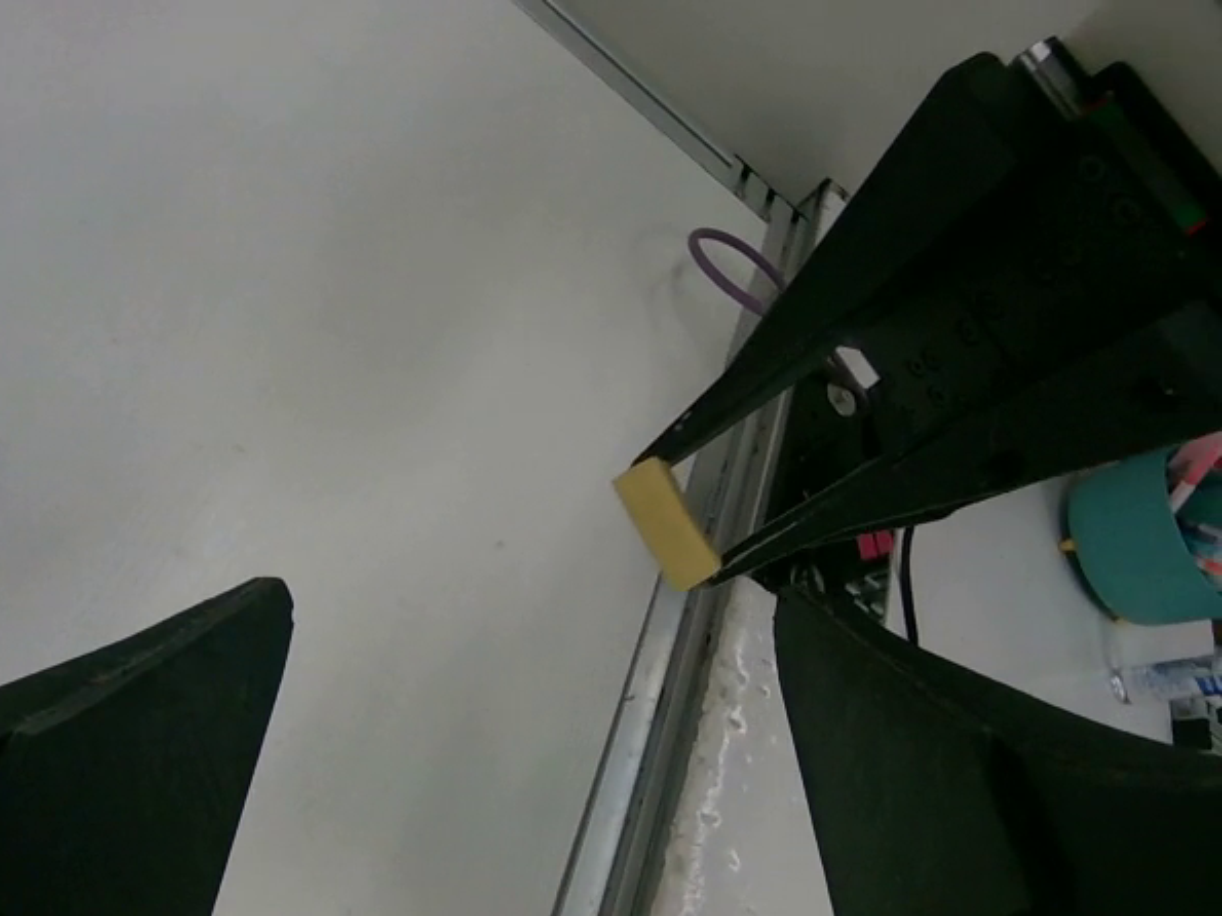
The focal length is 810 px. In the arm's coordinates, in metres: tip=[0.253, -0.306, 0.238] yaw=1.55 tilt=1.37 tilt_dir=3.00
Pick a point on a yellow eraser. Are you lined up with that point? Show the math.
Yellow eraser: at (650, 491)
Where the gripper would land if it went straight down: (257, 752)
Gap right in the image ≈ 0.042 m
Gap up in the image ≈ 0.040 m
Image right, in the arm's axes = (cos(yaw), sin(yaw)) = (cos(1.55), sin(1.55)) = (0.021, 1.000)
Image up, in the arm's axes = (-sin(yaw), cos(yaw)) = (-1.000, 0.021)
Move = gap right × image right + gap up × image up = 0.042 × (0.021, 1.000) + 0.040 × (-1.000, 0.021) = (-0.039, 0.043) m
Target = tip + move = (0.253, -0.306) + (-0.039, 0.043) = (0.214, -0.263) m
Distance to move = √((-0.039)² + 0.043²) = 0.058 m
Lined up (within 0.02 m)? 0.058 ≥ 0.02, so no
